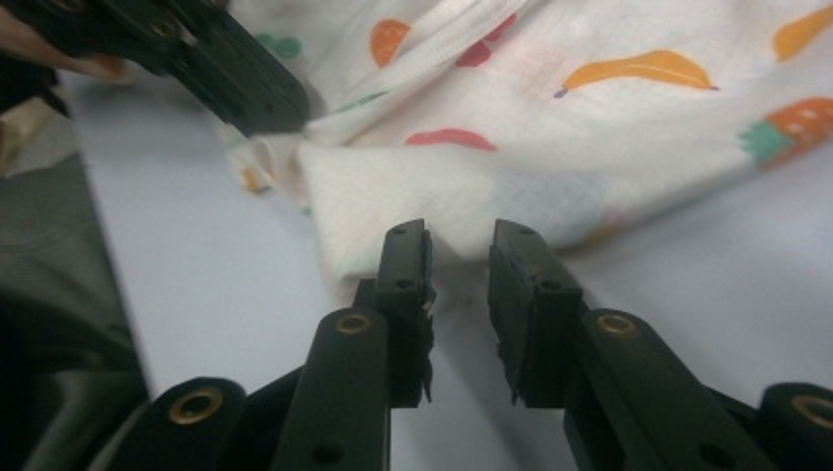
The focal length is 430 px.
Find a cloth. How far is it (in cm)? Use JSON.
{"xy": [558, 114], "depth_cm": 14.7}
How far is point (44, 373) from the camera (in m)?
0.231
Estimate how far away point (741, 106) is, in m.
0.131
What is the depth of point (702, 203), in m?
0.119
